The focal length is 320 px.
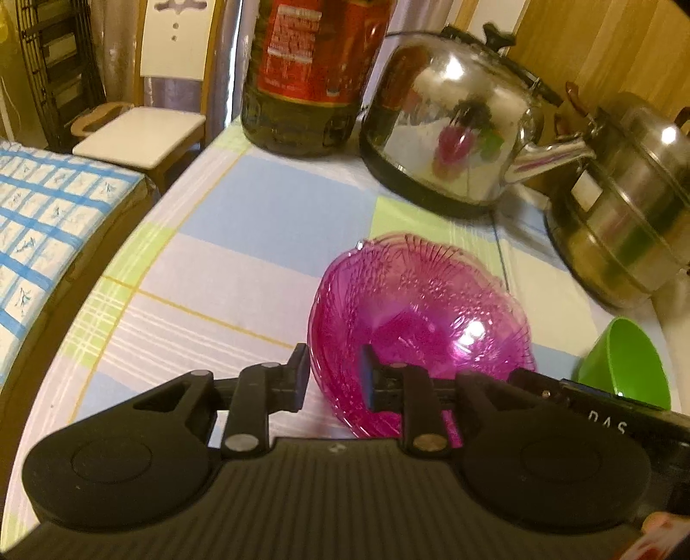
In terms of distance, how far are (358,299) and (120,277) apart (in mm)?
200

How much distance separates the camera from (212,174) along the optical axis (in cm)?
33.3

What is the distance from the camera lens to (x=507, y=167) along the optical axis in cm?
32.6

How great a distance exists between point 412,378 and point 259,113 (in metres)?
0.355

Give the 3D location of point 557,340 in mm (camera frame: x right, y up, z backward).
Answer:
(256, -79, -303)

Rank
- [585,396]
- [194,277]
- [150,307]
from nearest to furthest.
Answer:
[585,396] → [150,307] → [194,277]

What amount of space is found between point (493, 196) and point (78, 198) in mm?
883

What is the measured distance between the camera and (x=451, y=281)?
26.6cm

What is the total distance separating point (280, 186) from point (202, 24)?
99.4 centimetres

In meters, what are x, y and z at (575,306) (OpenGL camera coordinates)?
(0.325, -0.045, -0.347)

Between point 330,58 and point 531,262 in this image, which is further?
point 531,262

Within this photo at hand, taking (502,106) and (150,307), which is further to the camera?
(502,106)

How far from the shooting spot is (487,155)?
327 mm

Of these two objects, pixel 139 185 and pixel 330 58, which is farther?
pixel 139 185

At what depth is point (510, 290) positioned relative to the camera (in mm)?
333

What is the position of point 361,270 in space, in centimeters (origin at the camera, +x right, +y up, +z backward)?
(1.9, 0.2, -24.6)

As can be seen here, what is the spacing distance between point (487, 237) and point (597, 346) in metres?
0.202

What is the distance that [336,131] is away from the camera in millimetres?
373

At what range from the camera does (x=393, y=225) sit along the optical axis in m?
0.352

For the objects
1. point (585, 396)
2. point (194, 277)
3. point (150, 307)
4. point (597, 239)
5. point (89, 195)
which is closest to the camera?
point (585, 396)

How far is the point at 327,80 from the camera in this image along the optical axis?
0.306 meters

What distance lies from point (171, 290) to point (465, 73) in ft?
1.195

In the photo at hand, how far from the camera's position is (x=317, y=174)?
0.376 m
